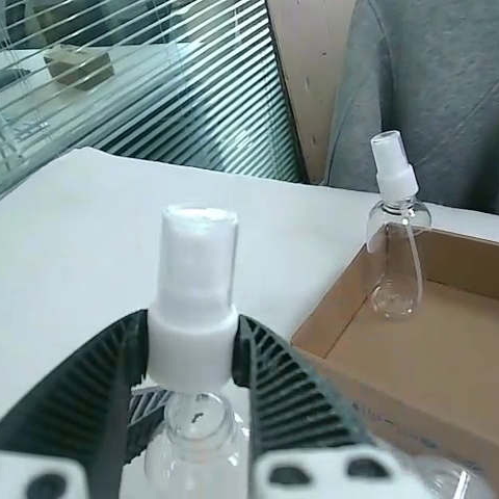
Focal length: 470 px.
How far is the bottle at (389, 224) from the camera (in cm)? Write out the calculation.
True size: about 4.7 cm
Endpoints: (367, 224), (430, 224)
Size in pixels = 430 - 367 = 63 px
Distance from the camera = focal length * true size / size in pixels = 470 * 4.7 / 63 = 35.1 cm
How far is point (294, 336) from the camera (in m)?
0.327
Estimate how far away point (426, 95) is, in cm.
47.4
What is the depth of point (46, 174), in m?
0.728
